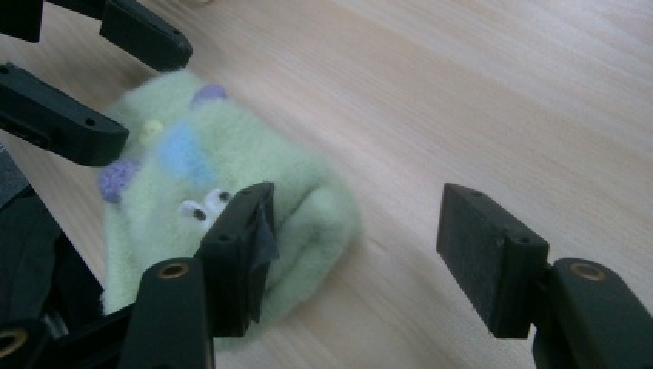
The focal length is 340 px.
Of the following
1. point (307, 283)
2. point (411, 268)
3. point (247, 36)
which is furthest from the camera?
point (247, 36)

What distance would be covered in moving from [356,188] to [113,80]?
6.55 inches

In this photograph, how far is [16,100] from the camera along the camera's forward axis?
10.6 centimetres

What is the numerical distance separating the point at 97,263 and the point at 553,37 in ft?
0.799

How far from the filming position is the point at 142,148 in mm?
126

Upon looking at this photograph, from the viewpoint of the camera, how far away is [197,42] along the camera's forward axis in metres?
0.203

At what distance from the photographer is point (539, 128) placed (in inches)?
5.71

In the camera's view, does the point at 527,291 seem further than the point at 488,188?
No

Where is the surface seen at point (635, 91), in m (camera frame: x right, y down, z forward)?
(0.134, -0.040, 0.144)

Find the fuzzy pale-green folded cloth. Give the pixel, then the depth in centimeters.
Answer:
(231,177), 10.1 centimeters

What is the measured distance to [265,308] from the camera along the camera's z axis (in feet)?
0.324

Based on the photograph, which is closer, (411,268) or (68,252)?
(411,268)

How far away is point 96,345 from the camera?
0.060 meters

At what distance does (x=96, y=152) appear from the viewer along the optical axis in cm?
11.8

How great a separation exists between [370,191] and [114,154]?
3.97 inches

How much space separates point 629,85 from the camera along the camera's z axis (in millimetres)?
146

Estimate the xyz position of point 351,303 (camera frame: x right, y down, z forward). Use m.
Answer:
(0.010, 0.046, 0.129)

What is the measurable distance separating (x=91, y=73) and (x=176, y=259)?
0.203 metres
